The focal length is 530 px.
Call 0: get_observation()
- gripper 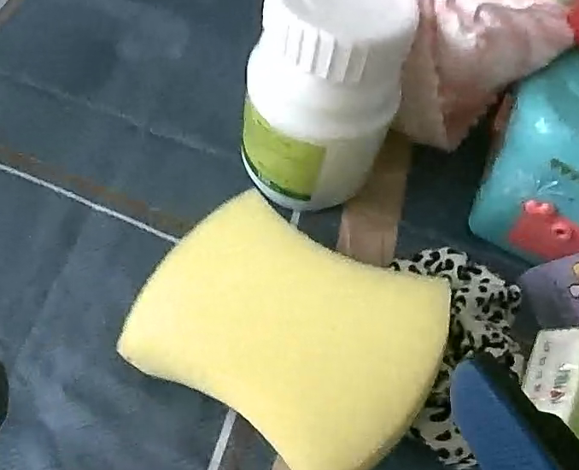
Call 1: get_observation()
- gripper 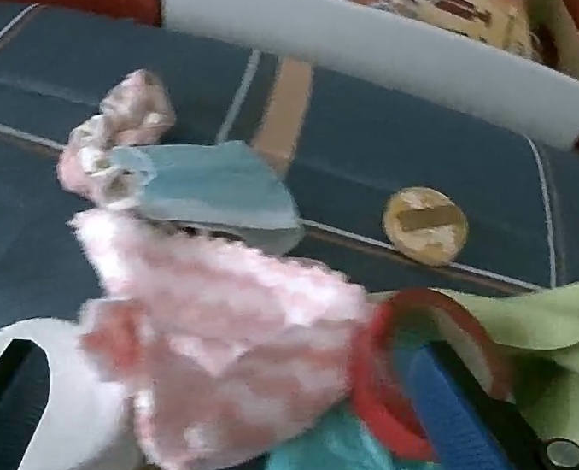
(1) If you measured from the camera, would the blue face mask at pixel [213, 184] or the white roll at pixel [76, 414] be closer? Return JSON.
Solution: {"result": "white roll"}
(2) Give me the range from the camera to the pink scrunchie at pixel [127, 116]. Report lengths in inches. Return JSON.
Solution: {"result_in": 11}
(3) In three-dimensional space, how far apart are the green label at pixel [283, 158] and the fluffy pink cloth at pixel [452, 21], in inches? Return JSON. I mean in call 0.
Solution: {"result_in": 3}
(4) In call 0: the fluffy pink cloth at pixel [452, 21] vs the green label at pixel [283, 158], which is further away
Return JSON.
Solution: {"result": "green label"}
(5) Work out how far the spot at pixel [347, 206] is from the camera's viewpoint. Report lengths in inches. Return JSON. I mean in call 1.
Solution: {"result_in": 12}
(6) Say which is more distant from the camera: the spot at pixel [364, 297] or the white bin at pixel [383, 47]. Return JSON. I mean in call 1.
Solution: {"result": "white bin at pixel [383, 47]"}
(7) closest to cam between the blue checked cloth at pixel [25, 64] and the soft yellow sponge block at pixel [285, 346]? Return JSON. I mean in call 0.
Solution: {"result": "soft yellow sponge block"}
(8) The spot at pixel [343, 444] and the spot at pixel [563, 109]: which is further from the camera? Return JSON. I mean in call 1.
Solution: {"result": "spot at pixel [563, 109]"}
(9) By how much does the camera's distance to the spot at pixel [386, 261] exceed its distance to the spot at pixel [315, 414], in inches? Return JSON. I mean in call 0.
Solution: {"result_in": 3}
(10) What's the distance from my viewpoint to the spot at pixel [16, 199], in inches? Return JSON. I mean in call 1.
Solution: {"result_in": 10}
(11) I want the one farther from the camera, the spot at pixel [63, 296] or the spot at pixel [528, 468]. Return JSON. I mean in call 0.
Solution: {"result": "spot at pixel [63, 296]"}
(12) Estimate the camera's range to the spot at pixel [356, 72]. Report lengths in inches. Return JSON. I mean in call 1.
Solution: {"result_in": 17}
